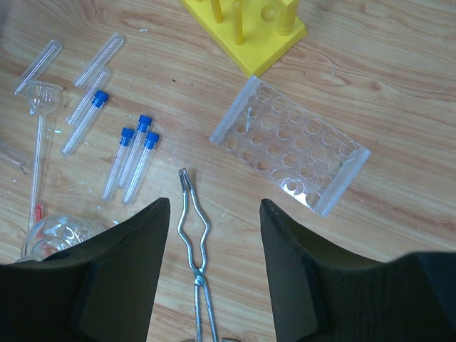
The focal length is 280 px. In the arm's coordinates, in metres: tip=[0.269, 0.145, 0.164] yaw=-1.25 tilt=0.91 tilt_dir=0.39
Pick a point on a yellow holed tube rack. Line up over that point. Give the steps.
Yellow holed tube rack: pixel (255, 31)
Where the gripper would land: (231, 193)
Gap right in the picture ≈ 0.025 m
Gap up in the picture ≈ 0.167 m
Picture right, in the arm's axes = (cos(yaw), sin(yaw)) = (cos(-1.25), sin(-1.25)) = (0.315, -0.949)
Picture up, in the arm's axes = (-sin(yaw), cos(yaw)) = (0.949, 0.315)
Move = gap right * picture right + gap up * picture up = 0.025 * (0.315, -0.949) + 0.167 * (0.949, 0.315) = (0.166, 0.029) m
Goal = tip + move = (0.269, 0.145) + (0.166, 0.029) = (0.435, 0.174) m
Distance to move = sqrt(0.166^2 + 0.029^2) = 0.169 m
Already lined up (within 0.02 m)? 0.169 >= 0.02, so no
